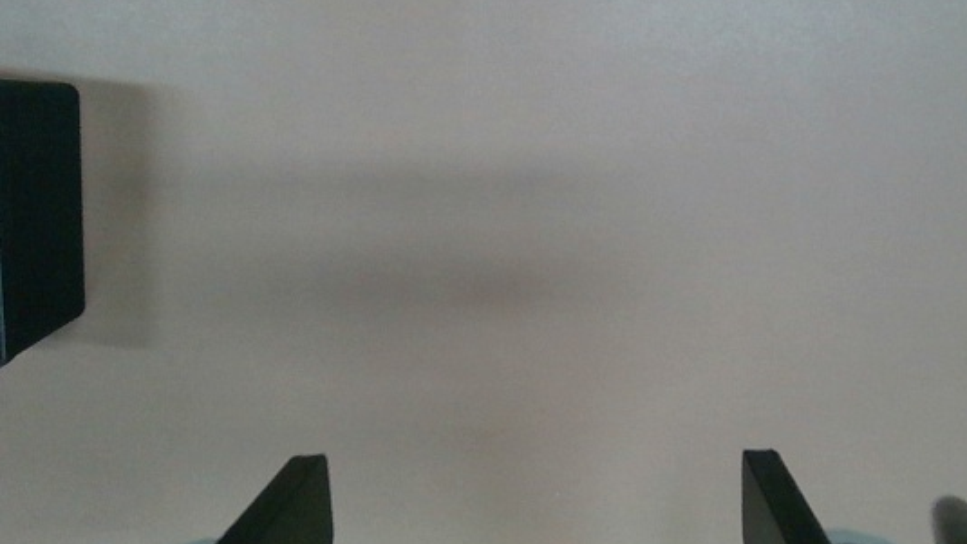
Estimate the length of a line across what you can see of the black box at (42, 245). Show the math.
Physical size ≈ 21.9 cm
Edges: (42, 84), (42, 337)
Apparent size = 337 − 84 = 253 px
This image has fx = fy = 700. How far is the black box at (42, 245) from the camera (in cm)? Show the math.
Distance = focal length × physical size / apparent size = 700 × 21.9 / 253 = 60.6 cm
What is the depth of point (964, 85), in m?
0.594
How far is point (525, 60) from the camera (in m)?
0.607
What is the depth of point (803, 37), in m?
0.592
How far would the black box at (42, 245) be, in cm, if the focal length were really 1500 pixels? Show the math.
Distance = focal length × physical size / apparent size = 1500 × 21.9 / 253 = 129.8 cm
